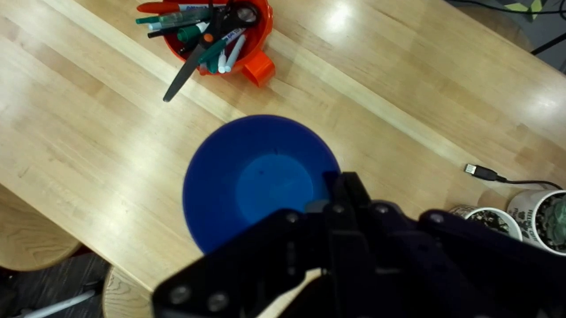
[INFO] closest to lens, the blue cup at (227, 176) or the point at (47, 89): the blue cup at (227, 176)
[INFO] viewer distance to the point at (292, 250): 0.117 m
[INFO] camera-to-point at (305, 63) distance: 0.482 m
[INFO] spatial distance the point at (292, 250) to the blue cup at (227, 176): 0.084 m
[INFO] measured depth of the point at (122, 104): 0.485 m
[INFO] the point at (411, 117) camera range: 0.473 m
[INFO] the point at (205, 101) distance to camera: 0.482 m
